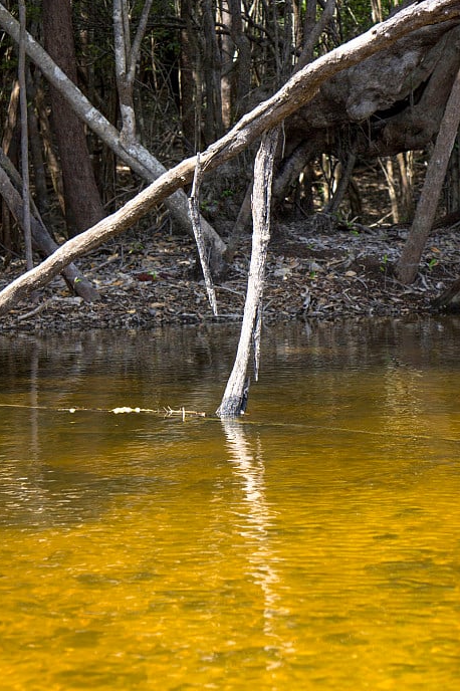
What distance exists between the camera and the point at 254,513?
427cm

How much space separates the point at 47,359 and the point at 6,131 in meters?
7.48

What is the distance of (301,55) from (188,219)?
2.58 metres

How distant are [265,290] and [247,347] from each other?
731 centimetres

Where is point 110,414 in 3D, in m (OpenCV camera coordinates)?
(-0.80, 0.46, 6.77)

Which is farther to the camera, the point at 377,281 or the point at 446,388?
the point at 377,281

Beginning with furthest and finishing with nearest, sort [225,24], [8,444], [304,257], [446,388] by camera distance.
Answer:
[225,24] > [304,257] > [446,388] > [8,444]

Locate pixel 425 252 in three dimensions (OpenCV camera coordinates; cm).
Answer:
(291, -138, 1504)

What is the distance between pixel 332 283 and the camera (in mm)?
14003

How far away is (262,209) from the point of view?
6.37 meters

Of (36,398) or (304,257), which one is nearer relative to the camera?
(36,398)

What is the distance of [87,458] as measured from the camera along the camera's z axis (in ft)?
17.9

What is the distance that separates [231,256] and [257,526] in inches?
396

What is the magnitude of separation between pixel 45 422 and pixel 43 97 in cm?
1342

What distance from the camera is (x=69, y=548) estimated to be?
12.6ft

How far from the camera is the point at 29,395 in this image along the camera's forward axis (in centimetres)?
759

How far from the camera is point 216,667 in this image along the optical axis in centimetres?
276

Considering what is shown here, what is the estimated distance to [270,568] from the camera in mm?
3564

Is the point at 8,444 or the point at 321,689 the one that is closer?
the point at 321,689

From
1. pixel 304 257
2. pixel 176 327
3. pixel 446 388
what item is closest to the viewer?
pixel 446 388

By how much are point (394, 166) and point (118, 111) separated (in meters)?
6.83

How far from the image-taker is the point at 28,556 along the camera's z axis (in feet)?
12.3

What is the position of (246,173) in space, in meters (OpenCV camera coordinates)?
(0.27, -2.78, 16.30)
